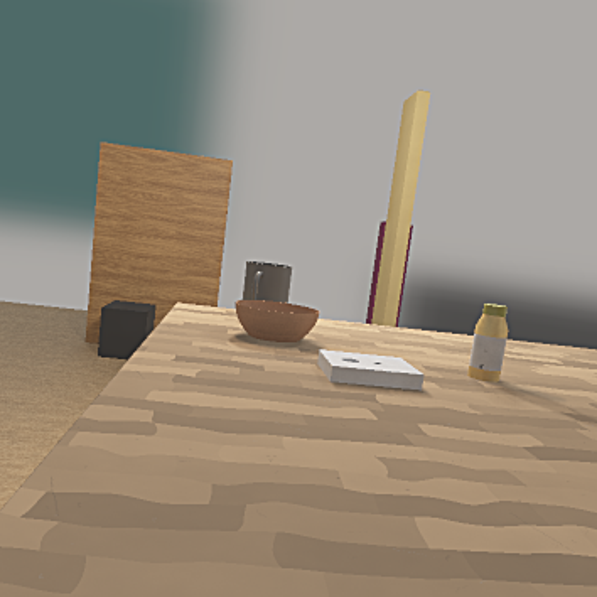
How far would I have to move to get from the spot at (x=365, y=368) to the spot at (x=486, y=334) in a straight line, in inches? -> 8.1 in.
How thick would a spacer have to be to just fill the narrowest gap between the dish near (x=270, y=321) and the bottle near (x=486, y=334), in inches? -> 9.1 in.
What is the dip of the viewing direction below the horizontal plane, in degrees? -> 6 degrees.
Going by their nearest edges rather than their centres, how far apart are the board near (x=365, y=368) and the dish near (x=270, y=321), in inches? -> 4.3 in.
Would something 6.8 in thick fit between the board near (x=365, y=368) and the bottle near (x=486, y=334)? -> No.
